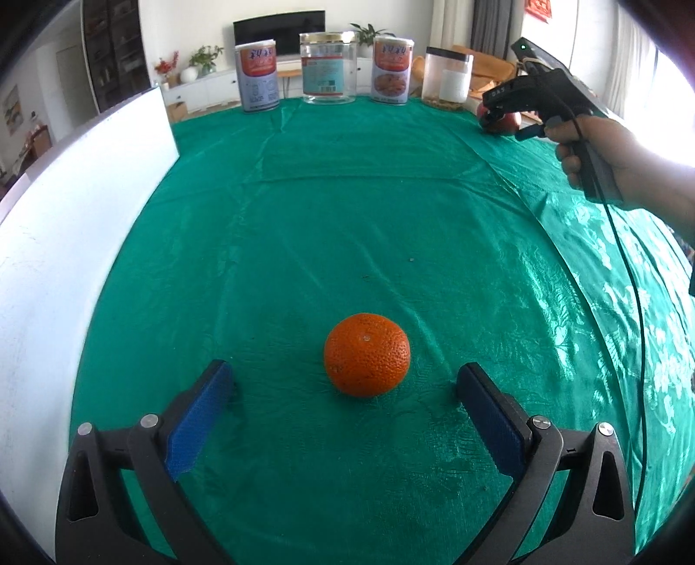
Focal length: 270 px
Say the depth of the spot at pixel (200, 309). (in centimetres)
The depth is 13.1 centimetres.
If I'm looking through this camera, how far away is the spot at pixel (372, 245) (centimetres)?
I'd estimate 15.9 centimetres.
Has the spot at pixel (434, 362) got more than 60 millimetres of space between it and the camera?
Yes.
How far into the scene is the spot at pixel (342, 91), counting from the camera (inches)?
Approximately 13.3 inches.
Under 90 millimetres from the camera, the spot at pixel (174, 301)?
No.
